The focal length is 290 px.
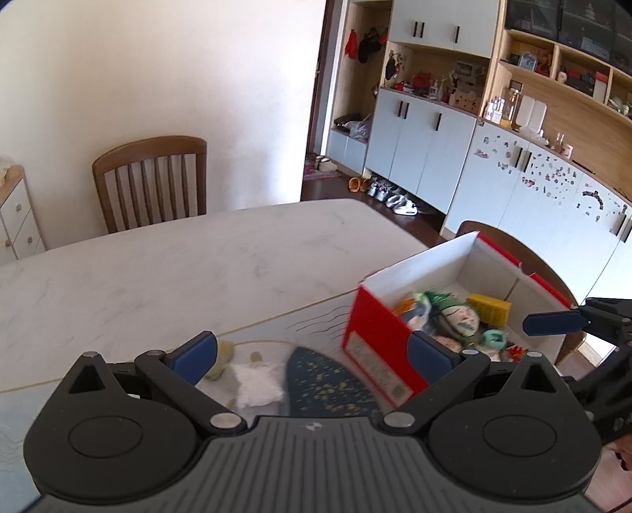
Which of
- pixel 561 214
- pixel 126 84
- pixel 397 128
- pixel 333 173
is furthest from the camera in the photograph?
pixel 333 173

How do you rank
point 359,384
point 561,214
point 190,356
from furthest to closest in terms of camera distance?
point 561,214 > point 359,384 > point 190,356

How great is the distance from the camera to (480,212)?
184.4cm

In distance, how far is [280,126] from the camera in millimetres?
1236

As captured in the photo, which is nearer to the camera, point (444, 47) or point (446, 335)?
point (446, 335)

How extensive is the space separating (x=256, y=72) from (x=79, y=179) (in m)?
0.834

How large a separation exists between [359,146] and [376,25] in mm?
1429

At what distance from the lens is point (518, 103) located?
1530 mm

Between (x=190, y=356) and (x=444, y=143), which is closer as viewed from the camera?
(x=190, y=356)

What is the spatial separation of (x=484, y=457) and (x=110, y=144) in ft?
4.084

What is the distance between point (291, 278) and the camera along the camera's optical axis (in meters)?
0.457

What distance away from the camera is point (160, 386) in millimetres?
72

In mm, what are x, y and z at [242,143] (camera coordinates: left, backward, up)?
(308, -1191, 518)

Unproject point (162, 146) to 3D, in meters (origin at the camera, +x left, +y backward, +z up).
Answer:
(0.559, -0.929, 0.427)

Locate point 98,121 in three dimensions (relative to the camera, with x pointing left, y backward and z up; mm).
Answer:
(791, -777, 518)

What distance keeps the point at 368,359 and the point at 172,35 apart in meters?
1.177

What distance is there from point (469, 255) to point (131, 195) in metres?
1.124

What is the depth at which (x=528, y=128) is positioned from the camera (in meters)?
1.519

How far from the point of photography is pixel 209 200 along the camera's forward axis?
126.2 centimetres

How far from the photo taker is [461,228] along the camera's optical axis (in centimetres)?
70.9

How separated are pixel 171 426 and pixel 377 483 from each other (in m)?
0.045

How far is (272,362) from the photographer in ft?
1.089

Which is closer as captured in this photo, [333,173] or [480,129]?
[480,129]
